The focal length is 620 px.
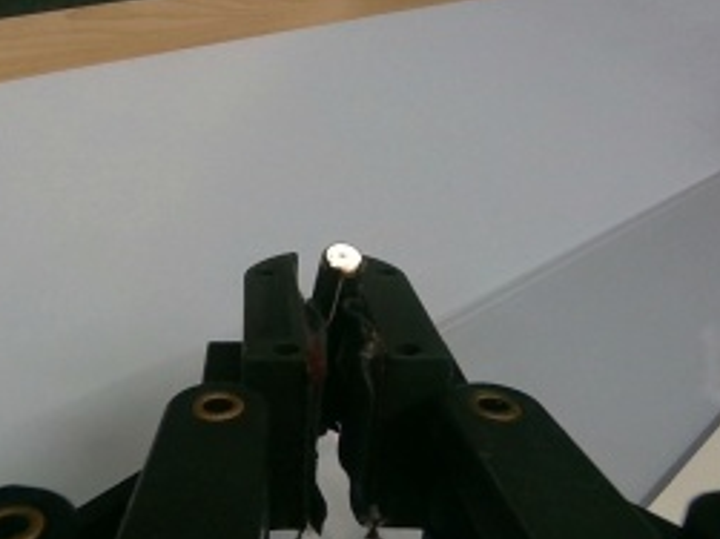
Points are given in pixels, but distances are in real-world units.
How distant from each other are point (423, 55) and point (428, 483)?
243 millimetres

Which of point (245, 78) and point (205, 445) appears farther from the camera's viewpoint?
point (245, 78)

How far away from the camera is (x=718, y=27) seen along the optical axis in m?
0.391

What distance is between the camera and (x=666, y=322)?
0.202 metres

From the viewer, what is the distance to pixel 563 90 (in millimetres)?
295

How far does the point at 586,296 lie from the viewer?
202 millimetres

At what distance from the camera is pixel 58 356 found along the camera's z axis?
0.140 m

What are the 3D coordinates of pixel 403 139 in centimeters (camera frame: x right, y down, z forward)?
(1.5, -4.8, 23.9)

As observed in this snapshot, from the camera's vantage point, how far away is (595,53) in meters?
0.330

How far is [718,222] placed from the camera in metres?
0.248

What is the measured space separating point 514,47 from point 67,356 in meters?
0.257

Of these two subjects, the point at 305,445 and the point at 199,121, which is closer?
the point at 305,445

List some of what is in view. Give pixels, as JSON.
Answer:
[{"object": "shiny-headed screw", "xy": [342, 253]}]

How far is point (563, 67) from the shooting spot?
31.1cm

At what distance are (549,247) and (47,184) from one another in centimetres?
16.0

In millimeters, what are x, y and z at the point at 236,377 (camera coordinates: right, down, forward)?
(-17, 15, 86)

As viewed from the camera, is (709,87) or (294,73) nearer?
(294,73)

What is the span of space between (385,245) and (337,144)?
0.051 meters
